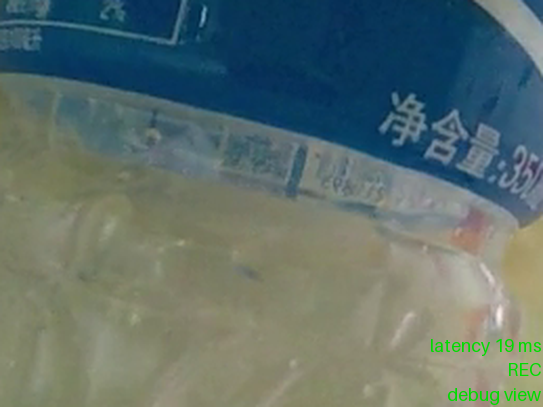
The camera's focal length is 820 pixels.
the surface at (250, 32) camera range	6.7 centimetres
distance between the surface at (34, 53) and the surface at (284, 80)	2.3 centimetres
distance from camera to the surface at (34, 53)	7.5 centimetres
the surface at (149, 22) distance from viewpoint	6.8 centimetres
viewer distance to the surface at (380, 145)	6.9 centimetres
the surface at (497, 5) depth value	7.0 centimetres
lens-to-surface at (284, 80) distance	6.8 centimetres
